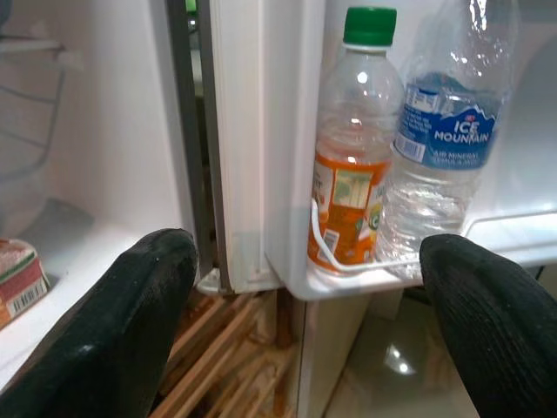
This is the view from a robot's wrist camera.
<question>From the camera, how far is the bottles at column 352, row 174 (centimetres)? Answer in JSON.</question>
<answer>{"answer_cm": 22.6}</answer>
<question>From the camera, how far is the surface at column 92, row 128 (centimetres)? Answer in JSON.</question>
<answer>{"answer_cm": 31.6}</answer>
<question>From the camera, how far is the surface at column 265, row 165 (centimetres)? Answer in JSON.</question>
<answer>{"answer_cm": 24.6}</answer>
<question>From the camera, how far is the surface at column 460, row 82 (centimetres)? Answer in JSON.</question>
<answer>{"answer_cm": 24.2}</answer>
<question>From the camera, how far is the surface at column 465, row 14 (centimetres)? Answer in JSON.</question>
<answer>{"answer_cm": 22.5}</answer>
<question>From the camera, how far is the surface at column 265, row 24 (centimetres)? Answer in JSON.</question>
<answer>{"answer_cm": 19.9}</answer>
